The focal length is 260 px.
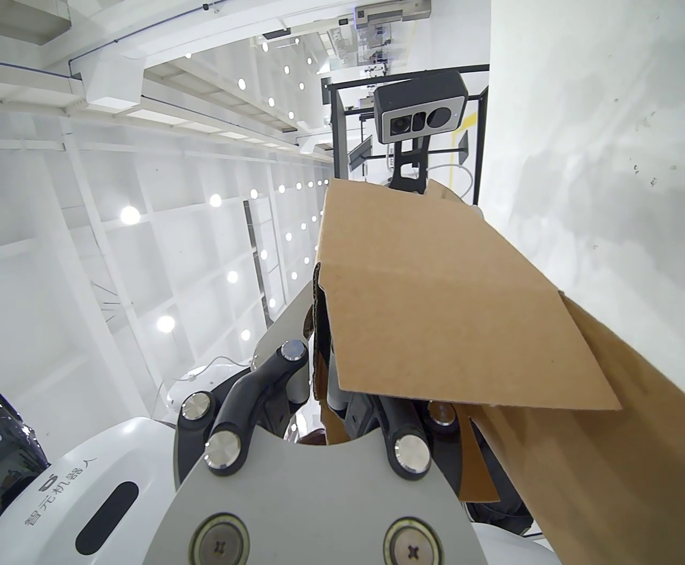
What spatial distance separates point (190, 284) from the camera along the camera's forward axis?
4.054 m

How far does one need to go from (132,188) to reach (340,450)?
4.350 metres

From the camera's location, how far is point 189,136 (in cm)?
406.4

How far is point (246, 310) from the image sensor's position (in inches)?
198.28

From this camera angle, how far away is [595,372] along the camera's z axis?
67 millimetres

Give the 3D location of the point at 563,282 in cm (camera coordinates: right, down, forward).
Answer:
(27.2, 0.9, 27.8)

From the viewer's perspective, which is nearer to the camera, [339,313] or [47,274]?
[339,313]

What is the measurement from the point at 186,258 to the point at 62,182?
66.64 inches

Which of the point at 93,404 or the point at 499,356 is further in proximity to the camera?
the point at 93,404

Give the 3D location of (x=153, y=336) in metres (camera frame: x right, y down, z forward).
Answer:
(-2.404, 0.843, 3.510)

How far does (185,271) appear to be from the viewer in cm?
399.7

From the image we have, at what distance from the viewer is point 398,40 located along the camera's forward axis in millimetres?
3596

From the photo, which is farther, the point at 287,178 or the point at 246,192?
the point at 287,178

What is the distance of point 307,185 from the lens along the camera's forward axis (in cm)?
681.5

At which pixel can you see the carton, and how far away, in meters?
[439,321], 0.077 meters

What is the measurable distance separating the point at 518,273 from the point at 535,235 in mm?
321

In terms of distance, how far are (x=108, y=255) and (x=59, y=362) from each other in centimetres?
125.8

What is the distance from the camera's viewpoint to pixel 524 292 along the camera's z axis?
0.290 ft
